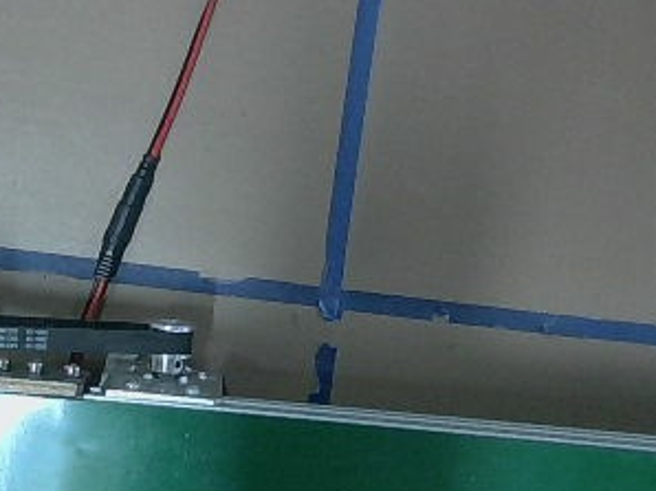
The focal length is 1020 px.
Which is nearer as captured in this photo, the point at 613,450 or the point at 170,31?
the point at 613,450

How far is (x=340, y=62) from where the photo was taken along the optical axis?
0.471 meters

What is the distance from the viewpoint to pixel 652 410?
0.501 meters

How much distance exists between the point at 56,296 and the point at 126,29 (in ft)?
0.410

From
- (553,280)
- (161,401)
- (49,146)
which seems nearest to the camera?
(161,401)

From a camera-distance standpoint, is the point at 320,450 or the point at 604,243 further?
the point at 604,243

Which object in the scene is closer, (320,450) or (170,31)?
(320,450)

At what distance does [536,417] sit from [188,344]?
0.175 meters

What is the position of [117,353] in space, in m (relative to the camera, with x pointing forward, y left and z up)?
(0.453, 0.095, -0.049)

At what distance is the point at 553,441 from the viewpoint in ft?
1.376

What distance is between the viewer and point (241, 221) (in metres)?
0.472

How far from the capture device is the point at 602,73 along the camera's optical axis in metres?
0.484

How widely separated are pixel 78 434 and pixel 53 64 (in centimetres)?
16.8

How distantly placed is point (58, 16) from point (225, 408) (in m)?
0.191

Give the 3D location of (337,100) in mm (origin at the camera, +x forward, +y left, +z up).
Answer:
(472, -4, 66)

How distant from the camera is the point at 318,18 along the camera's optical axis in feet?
1.535

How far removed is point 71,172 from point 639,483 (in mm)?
280

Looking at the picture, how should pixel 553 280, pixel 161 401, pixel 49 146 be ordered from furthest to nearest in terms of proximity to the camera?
pixel 553 280
pixel 49 146
pixel 161 401

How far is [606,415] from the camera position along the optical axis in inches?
19.63

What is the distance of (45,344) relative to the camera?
41.1cm

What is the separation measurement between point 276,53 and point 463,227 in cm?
11.8

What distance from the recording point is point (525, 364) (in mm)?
492

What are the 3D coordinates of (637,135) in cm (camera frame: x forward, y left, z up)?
(48.8, -14.2, 5.0)
